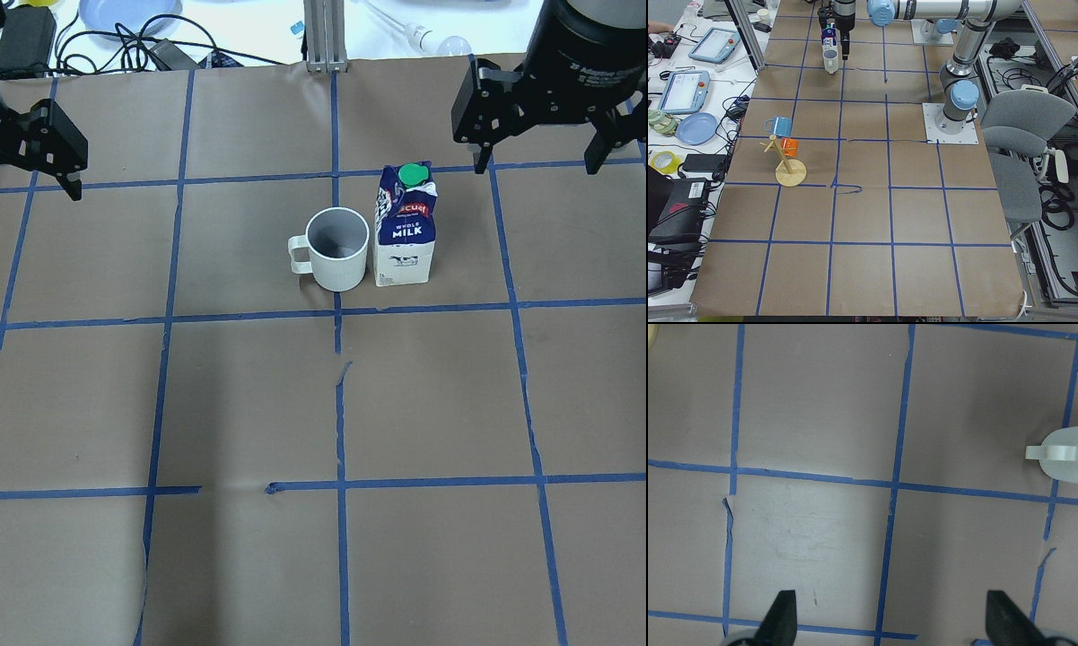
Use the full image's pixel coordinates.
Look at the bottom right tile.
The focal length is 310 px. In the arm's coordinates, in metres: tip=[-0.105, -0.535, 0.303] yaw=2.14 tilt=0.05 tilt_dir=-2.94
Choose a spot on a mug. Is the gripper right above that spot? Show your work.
Mug: at (1061, 451)
Where the gripper would land: (871, 511)
Error right in the picture ≈ 0.229 m
Error up in the picture ≈ 0.079 m
Picture right, in the arm's axes = (cos(yaw), sin(yaw)) = (cos(2.14), sin(2.14)) = (-0.539, 0.842)
Picture up, in the arm's axes = (-sin(yaw), cos(yaw)) = (-0.842, -0.539)
Move = error right · picture right + error up · picture up = 0.229 · (-0.539, 0.842) + 0.079 · (-0.842, -0.539) = (-0.190, 0.150) m
Target = tip + move = (-0.105, -0.535) + (-0.190, 0.150) = (-0.295, -0.385) m
Length of the move = √((-0.190)² + 0.150²) = 0.242 m
Lined up (within 0.02 m)? 0.242 ≥ 0.02, so no
